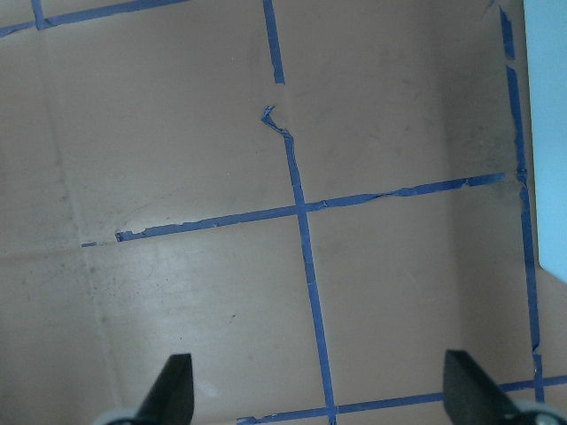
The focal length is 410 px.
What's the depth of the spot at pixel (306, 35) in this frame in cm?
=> 42.3cm
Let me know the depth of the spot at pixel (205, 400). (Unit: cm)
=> 48.3cm
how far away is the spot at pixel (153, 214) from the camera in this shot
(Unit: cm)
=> 45.5cm
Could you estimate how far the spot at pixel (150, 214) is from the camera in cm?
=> 45.5cm
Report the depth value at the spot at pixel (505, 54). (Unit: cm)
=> 41.9cm
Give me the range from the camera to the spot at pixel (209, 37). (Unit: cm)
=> 42.7cm
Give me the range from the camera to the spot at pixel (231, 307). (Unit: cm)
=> 46.6cm
